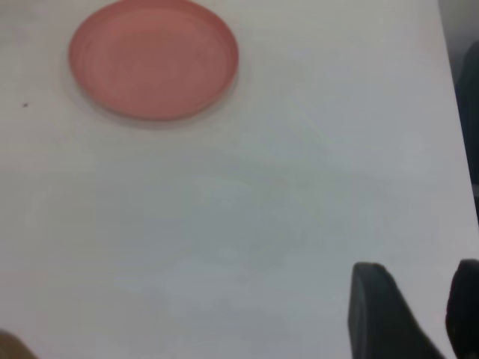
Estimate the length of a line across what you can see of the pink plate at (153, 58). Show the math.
Real size ≈ 20.4 cm
Edges: (69, 60), (237, 60)
Size in pixels = 237 − 69 = 168 px
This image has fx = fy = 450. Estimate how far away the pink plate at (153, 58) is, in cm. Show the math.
Depth = focal length × real size ÷ size in pixels = 450 × 20.4 ÷ 168 = 54.6 cm
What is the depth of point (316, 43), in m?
0.616
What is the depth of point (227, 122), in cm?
53.6
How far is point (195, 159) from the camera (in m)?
0.505
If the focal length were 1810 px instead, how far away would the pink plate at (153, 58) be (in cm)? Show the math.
Depth = focal length × real size ÷ size in pixels = 1810 × 20.4 ÷ 168 = 219.8 cm
